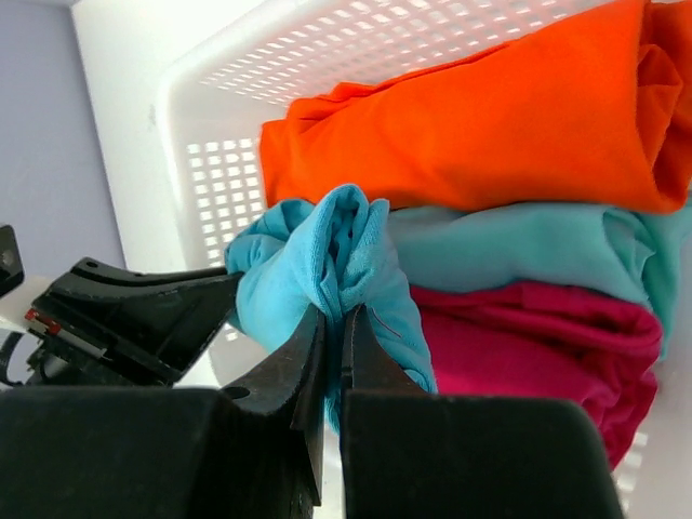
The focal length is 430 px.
I need to know: is the point at (275, 149) nearer the camera than the point at (315, 150) is?
no
From the camera, how far is the point at (167, 93)?
0.296 m
camera to the point at (665, 208) distance pls
0.155 m
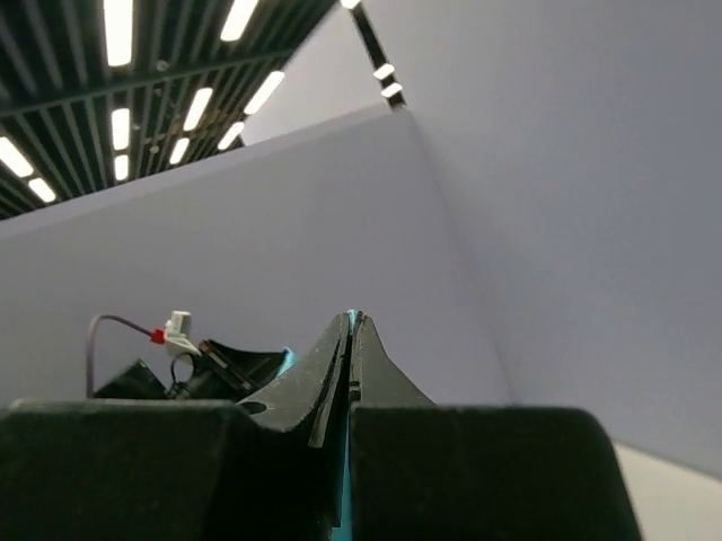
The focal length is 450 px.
I need to know: is the point at (150, 268) nearer the camera than the point at (264, 363) is?
no
From the camera, how far is the point at (77, 448)?
0.032 m
camera to the point at (300, 503) distance pls
0.060 m
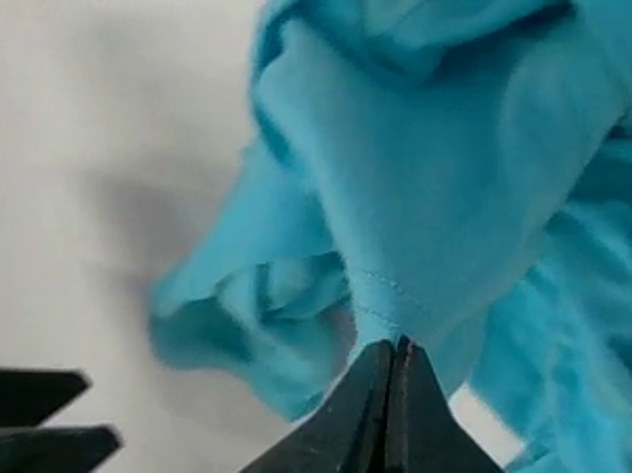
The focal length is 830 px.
I need to know: is the point at (158, 34) nearer the camera than the point at (618, 137) is?
no
From the camera, how far is the point at (189, 417)?
0.536 m
camera to the point at (515, 155) distance pls
0.197 m
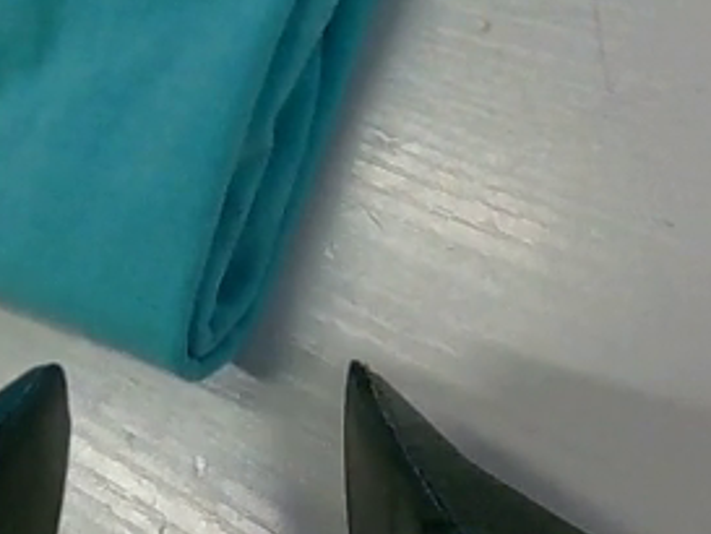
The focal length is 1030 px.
From the camera, how far is the point at (246, 259)?
0.173 m
camera to the point at (131, 89) distance pls
0.166 m
